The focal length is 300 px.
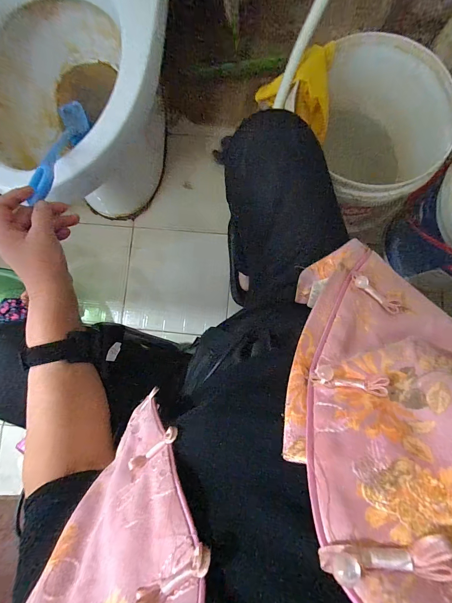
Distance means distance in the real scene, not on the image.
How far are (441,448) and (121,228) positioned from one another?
2.849 ft

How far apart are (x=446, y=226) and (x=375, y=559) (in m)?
0.62

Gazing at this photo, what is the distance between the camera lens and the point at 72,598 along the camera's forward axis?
17.4cm

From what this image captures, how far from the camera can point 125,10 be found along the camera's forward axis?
514 millimetres

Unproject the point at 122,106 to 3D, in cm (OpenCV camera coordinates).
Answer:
(-17.8, -33.4, 51.0)

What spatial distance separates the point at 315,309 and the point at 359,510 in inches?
5.08

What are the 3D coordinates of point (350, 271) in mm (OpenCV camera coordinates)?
(100, -24, 240)

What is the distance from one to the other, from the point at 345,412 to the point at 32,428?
0.31 metres

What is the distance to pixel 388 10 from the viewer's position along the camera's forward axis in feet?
2.47

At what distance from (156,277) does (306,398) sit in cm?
73.5

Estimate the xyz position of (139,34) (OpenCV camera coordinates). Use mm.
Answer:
(-150, -461, 512)

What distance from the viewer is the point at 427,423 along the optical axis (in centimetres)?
15.3

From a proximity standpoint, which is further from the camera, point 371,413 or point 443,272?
point 443,272

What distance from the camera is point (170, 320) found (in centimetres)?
84.9

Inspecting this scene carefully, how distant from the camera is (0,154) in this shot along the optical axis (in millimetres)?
536

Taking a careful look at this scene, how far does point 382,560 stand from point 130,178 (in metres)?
0.88

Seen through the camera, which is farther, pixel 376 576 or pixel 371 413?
pixel 371 413

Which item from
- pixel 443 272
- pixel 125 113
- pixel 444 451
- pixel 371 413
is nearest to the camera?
pixel 444 451

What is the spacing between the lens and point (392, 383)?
18.4 centimetres

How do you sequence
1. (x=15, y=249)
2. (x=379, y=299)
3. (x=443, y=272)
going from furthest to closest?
(x=443, y=272) → (x=15, y=249) → (x=379, y=299)

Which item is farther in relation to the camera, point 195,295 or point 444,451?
point 195,295

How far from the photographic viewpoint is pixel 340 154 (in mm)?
768

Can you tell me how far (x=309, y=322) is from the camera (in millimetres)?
221
